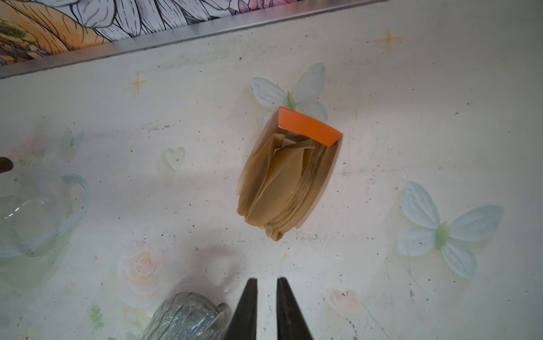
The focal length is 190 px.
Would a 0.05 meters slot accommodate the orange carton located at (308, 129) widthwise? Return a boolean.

false

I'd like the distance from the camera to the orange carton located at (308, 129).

15.0 centimeters

